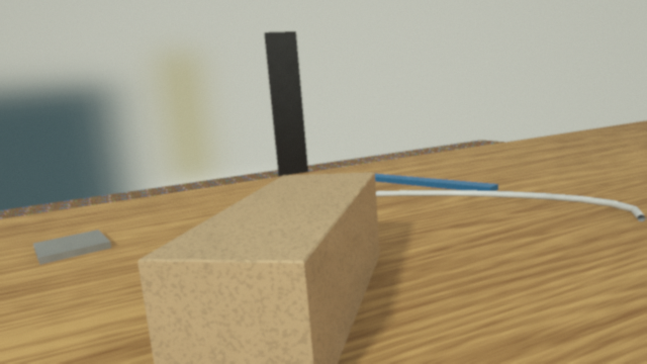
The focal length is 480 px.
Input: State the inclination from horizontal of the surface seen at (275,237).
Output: 0°
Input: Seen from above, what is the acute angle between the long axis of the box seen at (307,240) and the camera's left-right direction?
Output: 76°
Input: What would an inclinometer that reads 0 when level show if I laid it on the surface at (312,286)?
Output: 90°
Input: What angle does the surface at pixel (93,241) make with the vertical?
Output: 88°
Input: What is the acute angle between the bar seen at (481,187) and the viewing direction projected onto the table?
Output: 43°
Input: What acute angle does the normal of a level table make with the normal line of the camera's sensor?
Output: 79°
